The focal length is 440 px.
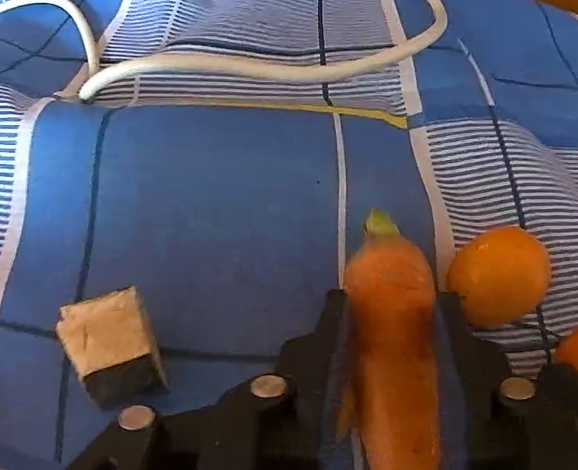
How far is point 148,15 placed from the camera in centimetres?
22.3

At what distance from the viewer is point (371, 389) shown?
0.119 metres

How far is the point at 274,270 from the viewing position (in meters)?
0.151

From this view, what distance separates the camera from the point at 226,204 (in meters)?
0.160

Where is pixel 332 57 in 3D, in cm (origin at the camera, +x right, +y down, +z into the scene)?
(2.0, -8.9, 20.8)

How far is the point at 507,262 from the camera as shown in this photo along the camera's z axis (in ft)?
0.427

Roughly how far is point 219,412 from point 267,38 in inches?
7.32

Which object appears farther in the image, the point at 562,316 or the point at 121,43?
the point at 121,43

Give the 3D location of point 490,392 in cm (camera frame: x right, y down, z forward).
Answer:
(3.9, 3.3, 7.7)

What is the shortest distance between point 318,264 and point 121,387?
0.079 m

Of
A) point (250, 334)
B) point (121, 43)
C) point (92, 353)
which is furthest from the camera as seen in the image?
point (121, 43)

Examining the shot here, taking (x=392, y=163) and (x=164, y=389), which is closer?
(x=164, y=389)

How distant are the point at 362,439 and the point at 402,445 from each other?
0.015 meters

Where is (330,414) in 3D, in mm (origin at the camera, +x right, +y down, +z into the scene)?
(7, 36, 82)

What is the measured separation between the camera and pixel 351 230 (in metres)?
0.160

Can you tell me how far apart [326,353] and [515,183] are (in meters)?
0.124

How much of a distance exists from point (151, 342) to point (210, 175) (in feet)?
0.231

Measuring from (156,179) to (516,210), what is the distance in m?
0.145

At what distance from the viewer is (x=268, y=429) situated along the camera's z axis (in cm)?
7.9

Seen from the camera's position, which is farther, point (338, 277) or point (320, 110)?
point (320, 110)

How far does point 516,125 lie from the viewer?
183 millimetres

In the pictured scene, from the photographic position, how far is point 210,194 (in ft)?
0.528

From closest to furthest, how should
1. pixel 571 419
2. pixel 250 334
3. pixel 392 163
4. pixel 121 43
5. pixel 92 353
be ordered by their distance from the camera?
1. pixel 571 419
2. pixel 92 353
3. pixel 250 334
4. pixel 392 163
5. pixel 121 43
